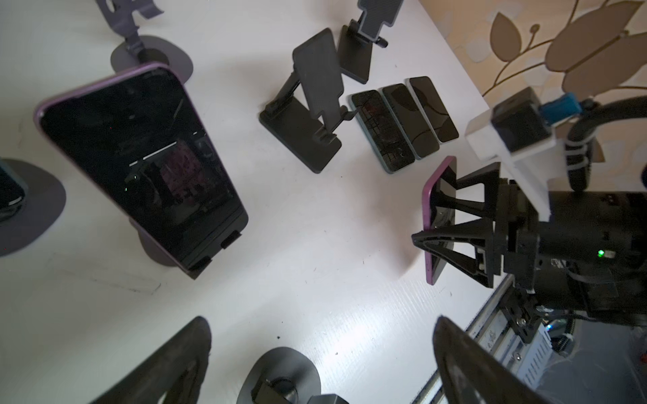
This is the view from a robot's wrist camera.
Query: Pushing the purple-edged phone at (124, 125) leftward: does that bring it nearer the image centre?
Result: no
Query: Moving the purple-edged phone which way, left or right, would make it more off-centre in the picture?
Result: left
